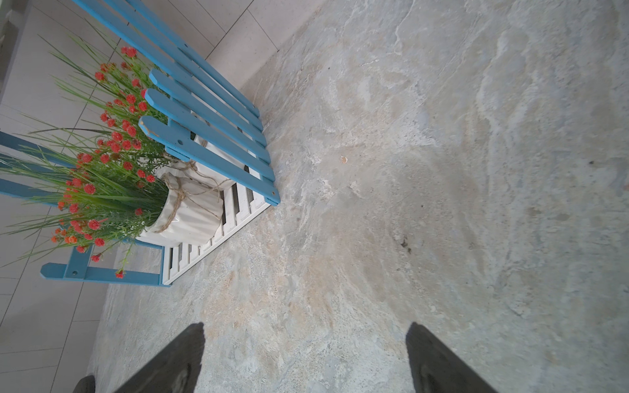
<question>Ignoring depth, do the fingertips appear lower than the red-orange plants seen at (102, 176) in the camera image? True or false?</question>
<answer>True.</answer>
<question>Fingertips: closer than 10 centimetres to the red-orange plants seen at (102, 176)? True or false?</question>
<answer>False.</answer>
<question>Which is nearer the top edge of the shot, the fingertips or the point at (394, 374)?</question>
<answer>The fingertips.</answer>
